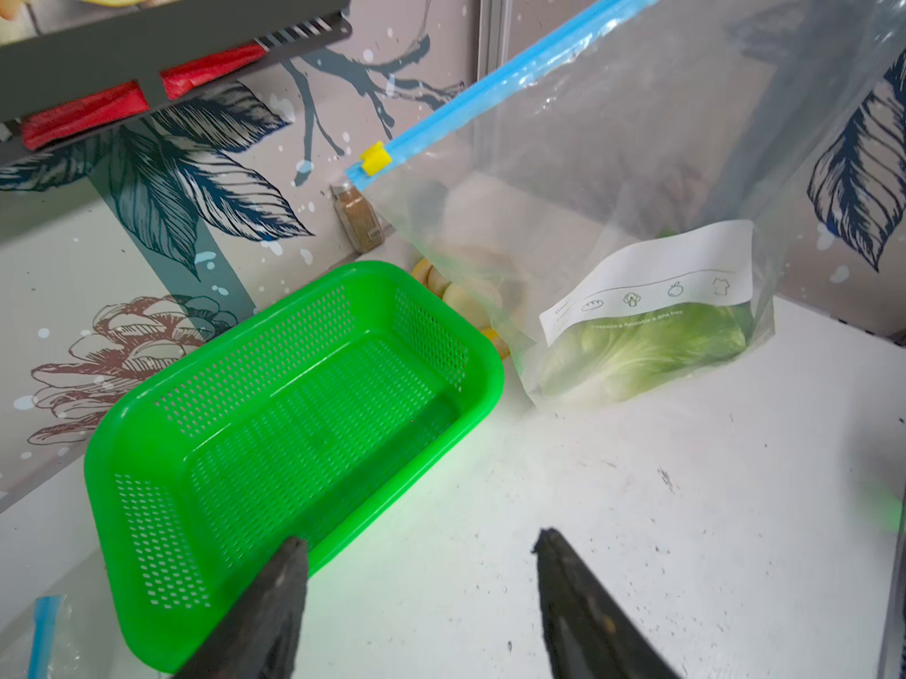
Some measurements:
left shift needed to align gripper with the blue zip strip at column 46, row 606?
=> Yes
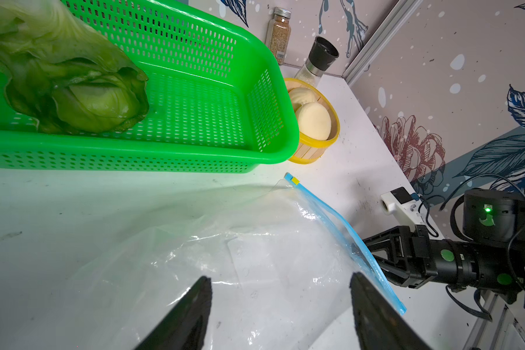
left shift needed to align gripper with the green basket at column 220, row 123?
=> Yes
